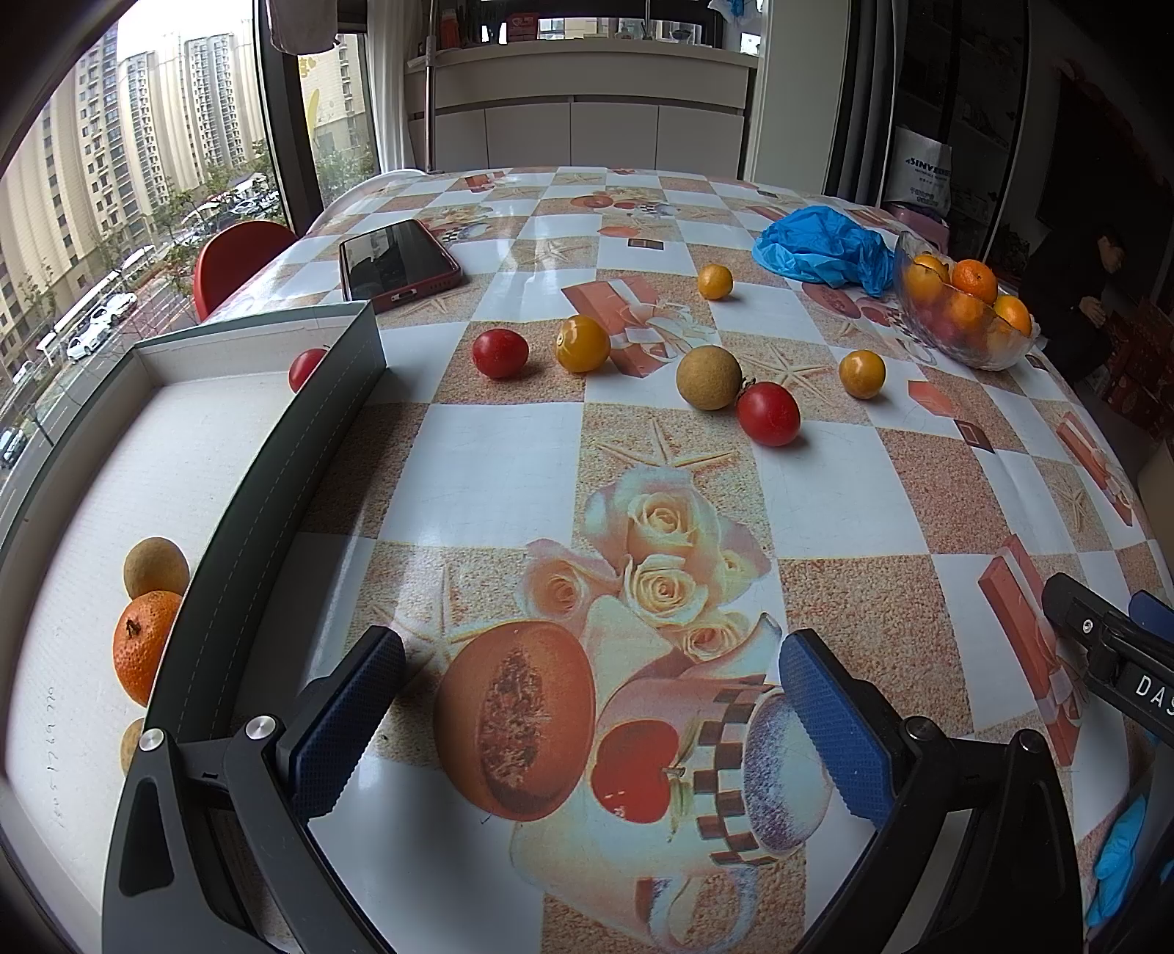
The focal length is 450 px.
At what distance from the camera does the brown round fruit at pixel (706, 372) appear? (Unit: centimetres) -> The brown round fruit at pixel (706, 372) sits about 15.4 cm away.
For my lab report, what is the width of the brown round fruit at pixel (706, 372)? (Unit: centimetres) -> My estimate is 2.4 cm.
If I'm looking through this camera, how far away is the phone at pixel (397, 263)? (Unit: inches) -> Estimated at 9.9 in.
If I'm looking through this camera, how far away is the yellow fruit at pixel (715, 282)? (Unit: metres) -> Around 0.221 m.
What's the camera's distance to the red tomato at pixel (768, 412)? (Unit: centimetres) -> About 14.6 cm from the camera.
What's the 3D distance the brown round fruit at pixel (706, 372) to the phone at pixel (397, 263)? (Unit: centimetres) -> Close to 22.7 cm.
